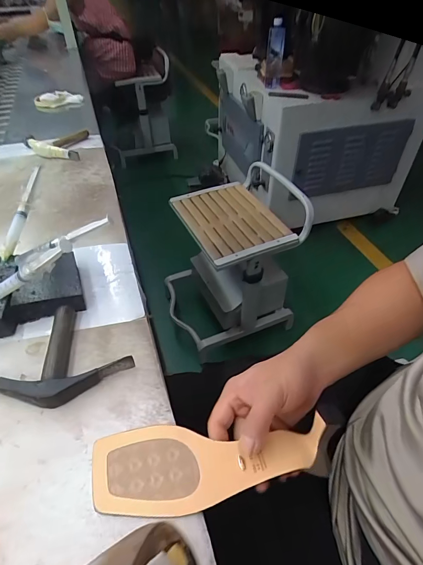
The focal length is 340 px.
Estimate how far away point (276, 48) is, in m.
1.308
